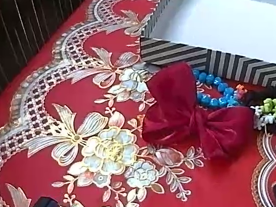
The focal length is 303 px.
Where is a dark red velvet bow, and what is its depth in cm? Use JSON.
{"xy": [197, 119], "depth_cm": 27.5}
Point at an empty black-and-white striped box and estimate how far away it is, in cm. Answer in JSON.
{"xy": [268, 78], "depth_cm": 31.8}
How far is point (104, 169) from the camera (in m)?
0.262
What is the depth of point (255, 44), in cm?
38.8
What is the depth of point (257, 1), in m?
0.470
